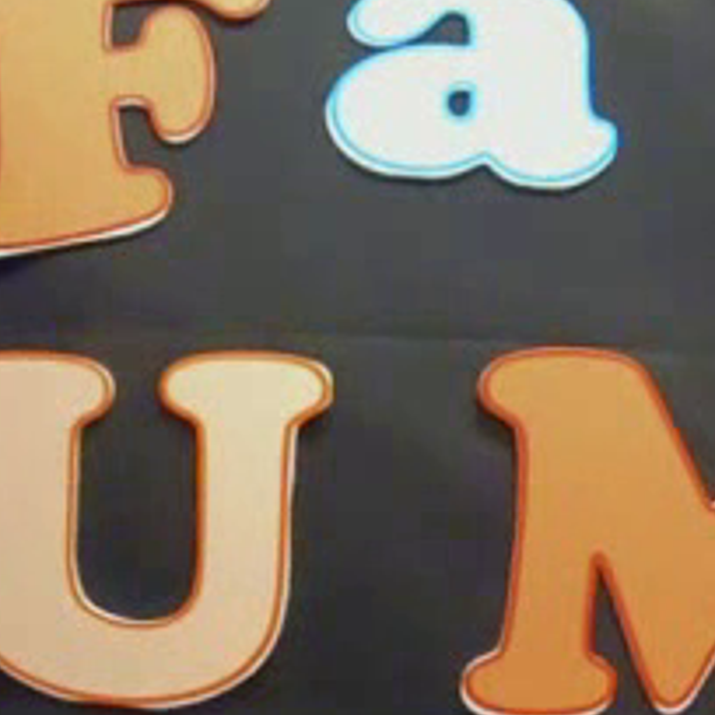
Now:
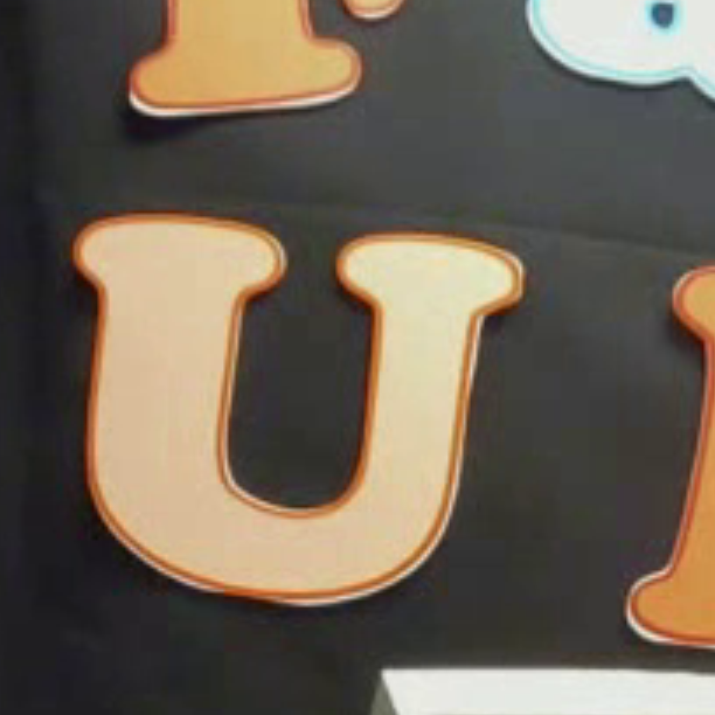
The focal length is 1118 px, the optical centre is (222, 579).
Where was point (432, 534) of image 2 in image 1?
[270, 633]
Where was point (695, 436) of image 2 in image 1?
[513, 519]
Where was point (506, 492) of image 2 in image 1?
[342, 586]
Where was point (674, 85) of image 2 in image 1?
[473, 174]
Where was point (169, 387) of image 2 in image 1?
[19, 514]
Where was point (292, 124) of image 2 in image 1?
[113, 252]
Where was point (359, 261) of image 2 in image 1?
[180, 381]
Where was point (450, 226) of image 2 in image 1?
[262, 339]
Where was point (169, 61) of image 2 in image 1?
out of view
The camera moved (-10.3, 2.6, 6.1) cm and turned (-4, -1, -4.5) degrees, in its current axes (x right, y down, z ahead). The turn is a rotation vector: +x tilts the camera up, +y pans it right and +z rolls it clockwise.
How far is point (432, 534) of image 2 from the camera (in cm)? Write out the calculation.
Match in image 1: (270, 633)
Lens distortion: too large to triangulate
Depth ≈ 80.6 cm
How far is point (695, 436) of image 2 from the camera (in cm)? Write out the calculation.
Match in image 1: (513, 519)
Lens distortion: too large to triangulate
Depth ≈ 75.4 cm
